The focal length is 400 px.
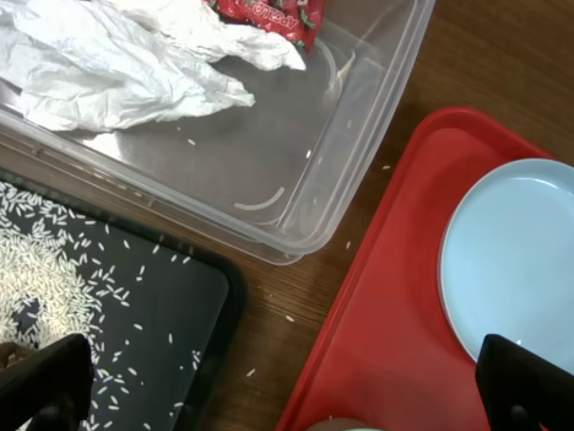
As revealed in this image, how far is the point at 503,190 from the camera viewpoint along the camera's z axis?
1.097ft

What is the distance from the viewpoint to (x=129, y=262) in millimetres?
276

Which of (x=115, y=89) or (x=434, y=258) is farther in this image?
(x=434, y=258)

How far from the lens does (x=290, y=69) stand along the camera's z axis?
302 mm

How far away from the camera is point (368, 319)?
30.8 cm

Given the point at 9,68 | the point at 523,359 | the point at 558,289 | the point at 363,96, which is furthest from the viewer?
the point at 558,289

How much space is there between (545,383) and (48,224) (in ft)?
0.942

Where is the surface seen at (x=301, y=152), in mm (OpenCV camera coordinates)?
(11, -47, 300)

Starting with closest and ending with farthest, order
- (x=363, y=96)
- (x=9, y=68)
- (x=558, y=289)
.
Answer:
(x=9, y=68), (x=363, y=96), (x=558, y=289)

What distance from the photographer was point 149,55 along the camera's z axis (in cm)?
24.8

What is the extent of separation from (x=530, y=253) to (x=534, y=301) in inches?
1.59

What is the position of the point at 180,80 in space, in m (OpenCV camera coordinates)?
(-0.069, -0.087, 0.256)

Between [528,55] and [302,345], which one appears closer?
[302,345]

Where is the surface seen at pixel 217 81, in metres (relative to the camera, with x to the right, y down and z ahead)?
(-0.048, -0.092, 0.274)

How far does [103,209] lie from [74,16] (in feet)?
0.398

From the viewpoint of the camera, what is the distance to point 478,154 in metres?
0.336

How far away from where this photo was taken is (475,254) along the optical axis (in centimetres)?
32.5

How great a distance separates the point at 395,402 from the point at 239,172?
0.213 meters

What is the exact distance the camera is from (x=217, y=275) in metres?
0.287

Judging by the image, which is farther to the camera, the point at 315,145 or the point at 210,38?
the point at 315,145

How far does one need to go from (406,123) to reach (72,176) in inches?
10.10

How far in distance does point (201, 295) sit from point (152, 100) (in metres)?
0.137

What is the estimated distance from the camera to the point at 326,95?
0.307m
